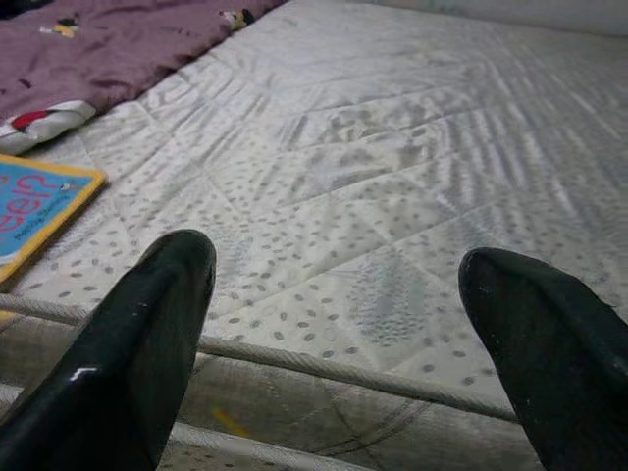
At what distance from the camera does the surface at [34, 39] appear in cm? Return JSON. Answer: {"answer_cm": 69.6}
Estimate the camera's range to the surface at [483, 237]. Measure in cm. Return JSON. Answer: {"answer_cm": 39.1}
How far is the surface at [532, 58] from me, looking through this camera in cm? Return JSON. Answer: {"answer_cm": 93.9}
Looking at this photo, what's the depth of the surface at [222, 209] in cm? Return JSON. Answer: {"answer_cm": 39.9}
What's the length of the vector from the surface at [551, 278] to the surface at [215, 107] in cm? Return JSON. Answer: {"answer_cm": 58.1}
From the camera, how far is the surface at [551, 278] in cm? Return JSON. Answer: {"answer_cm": 7.4}
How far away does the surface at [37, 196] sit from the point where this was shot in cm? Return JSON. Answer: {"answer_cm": 37.2}
